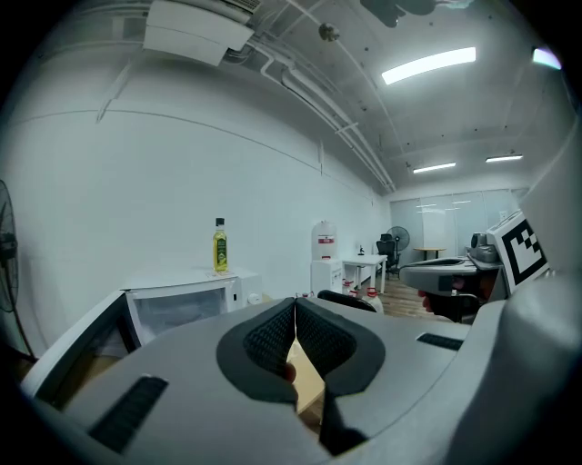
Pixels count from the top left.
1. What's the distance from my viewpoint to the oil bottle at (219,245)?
About 1.6 feet
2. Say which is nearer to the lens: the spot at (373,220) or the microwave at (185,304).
The microwave at (185,304)
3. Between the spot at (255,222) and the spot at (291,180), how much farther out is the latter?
About 1.1 feet
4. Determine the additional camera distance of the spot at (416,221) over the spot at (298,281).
About 6.7 feet
